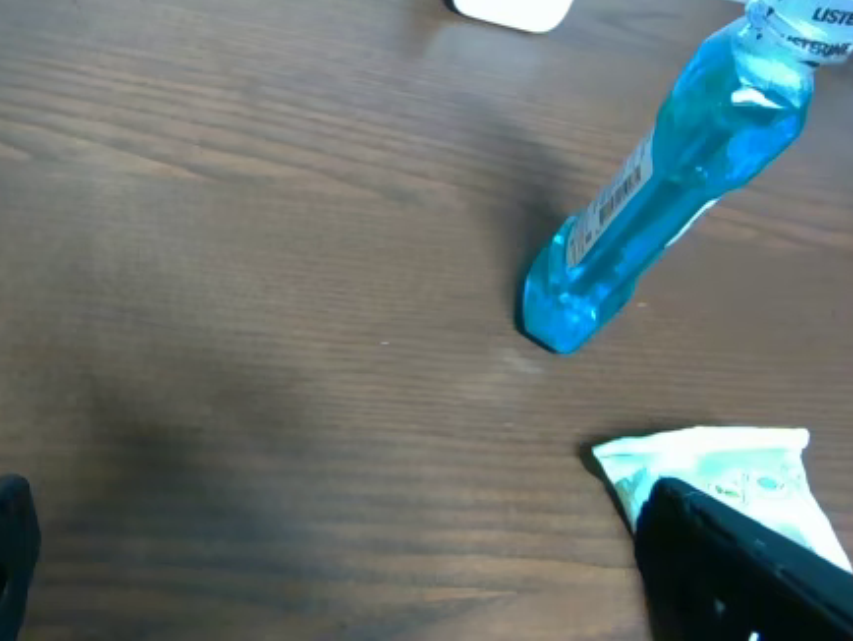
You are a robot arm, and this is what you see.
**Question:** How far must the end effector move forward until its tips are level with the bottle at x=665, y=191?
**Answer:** 137 mm.

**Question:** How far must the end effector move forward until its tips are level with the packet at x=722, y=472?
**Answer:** 104 mm.

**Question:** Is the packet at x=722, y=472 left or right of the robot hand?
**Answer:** Right.

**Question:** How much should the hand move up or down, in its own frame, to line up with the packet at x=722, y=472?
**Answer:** Down by 87 mm.

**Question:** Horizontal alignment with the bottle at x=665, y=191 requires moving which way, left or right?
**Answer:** Right.

